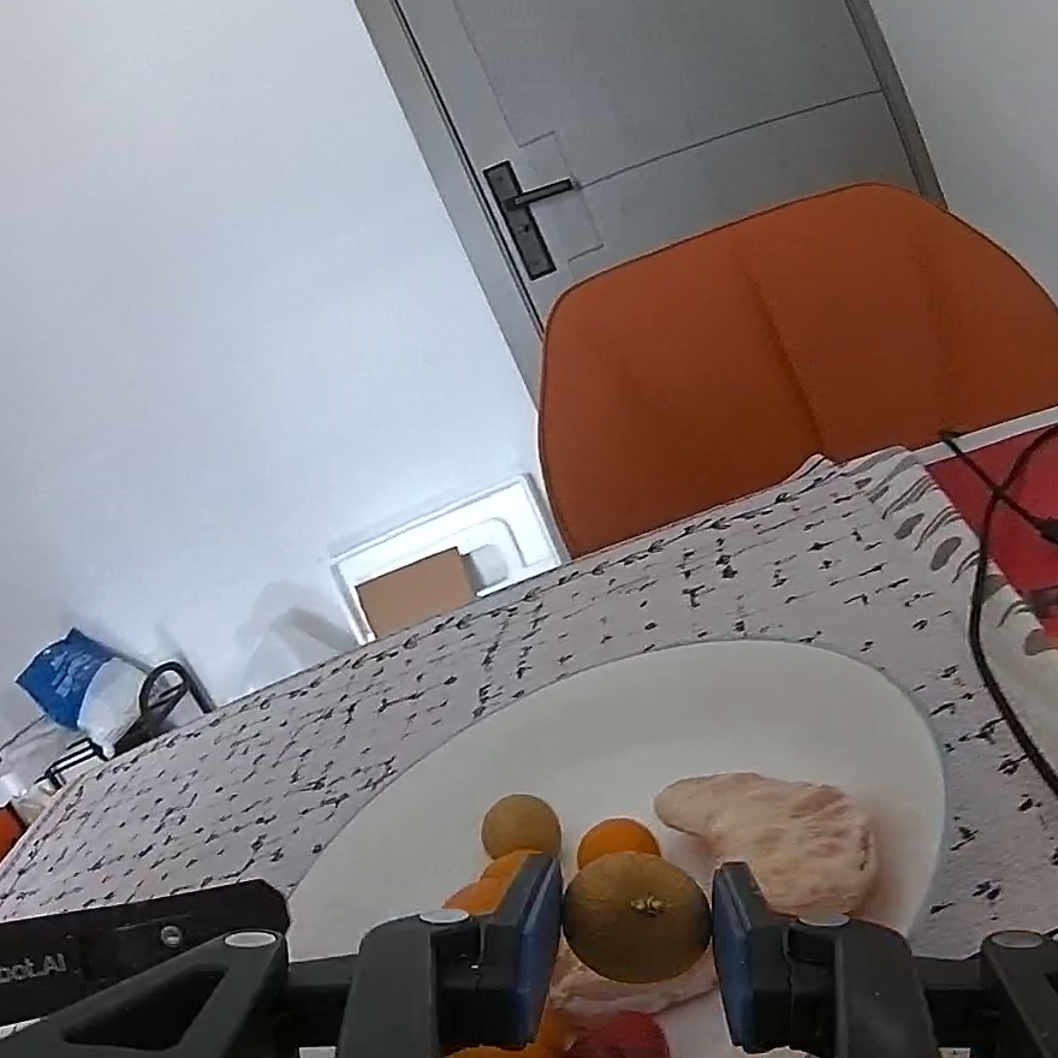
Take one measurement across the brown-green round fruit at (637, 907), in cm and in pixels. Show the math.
Actual size ≈ 2.0 cm
Endpoints: (637, 853), (637, 985)
Size in the image = 985 − 853 = 132 px
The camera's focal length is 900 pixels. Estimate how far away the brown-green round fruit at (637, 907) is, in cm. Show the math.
Distance = focal length × actual size ÷ size in the image = 900 × 2.0 ÷ 132 = 13.6 cm
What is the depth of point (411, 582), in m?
1.796
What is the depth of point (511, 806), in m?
0.287
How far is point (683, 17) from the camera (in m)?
1.341
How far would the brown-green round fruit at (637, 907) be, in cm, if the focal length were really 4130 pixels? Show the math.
Distance = focal length × actual size ÷ size in the image = 4130 × 2.0 ÷ 132 = 62.6 cm
